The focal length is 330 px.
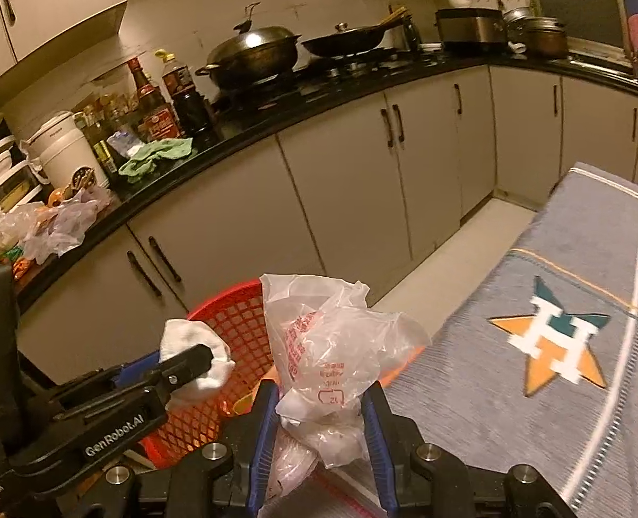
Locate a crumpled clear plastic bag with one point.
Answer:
(328, 352)

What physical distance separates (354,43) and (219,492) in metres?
1.272

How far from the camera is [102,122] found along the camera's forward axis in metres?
0.673

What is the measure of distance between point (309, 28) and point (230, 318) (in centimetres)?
139.1

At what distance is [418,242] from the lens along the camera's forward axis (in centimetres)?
125.6

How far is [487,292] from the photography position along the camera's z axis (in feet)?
0.765

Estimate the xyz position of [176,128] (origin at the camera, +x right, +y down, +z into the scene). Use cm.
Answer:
(-36.2, -35.0, 74.2)

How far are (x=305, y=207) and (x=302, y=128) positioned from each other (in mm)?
210

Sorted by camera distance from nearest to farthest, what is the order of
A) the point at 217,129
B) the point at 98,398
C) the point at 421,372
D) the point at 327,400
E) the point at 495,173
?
the point at 327,400, the point at 98,398, the point at 421,372, the point at 217,129, the point at 495,173

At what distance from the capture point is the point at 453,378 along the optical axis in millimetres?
186

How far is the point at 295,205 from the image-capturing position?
83.8 cm

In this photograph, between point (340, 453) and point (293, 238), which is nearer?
point (340, 453)

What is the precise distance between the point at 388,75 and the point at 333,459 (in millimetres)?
1017

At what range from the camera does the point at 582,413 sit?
137 millimetres

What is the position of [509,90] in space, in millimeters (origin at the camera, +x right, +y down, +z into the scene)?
(847, -799, 1148)

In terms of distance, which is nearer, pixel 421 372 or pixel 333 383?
pixel 333 383

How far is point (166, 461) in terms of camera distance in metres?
0.186

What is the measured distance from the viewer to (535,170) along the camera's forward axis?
1.280 m
